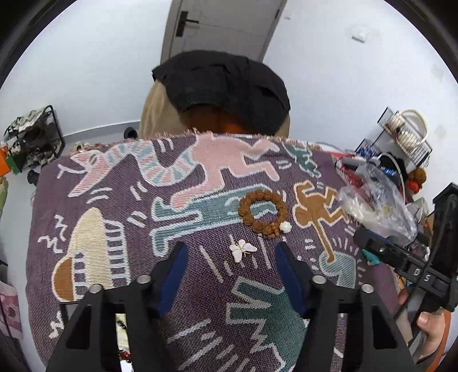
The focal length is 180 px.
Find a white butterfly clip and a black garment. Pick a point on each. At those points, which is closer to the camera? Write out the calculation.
White butterfly clip: at (239, 249), depth ≈ 25.3 cm
Black garment: at (239, 84), depth ≈ 48.2 cm
Comparison: 25.3 < 48.2
Closer to the camera: white butterfly clip
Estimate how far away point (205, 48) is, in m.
1.019
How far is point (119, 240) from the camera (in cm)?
21.2
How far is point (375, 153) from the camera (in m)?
0.570
